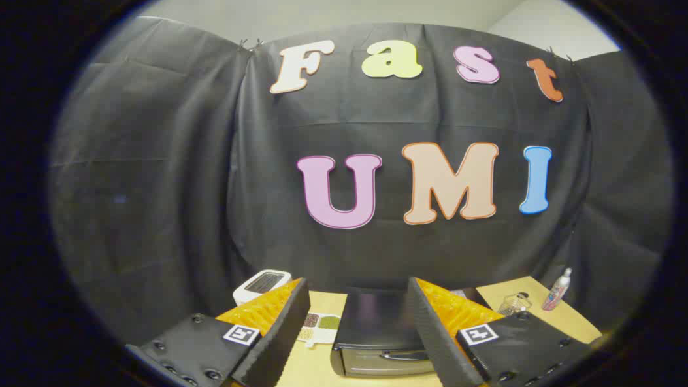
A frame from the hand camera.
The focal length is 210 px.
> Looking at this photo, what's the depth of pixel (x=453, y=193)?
Its depth is about 25.6 inches.
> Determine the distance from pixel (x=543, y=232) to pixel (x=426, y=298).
That's roughly 36.1 inches.
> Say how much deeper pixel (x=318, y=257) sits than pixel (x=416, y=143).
Roughly 4.6 inches.
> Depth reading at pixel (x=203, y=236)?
27.5 inches, roughly.
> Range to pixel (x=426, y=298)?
The depth is 4.1 inches.
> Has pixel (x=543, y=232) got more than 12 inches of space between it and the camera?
yep
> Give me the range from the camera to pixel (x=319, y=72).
Estimated at 28.0 inches.
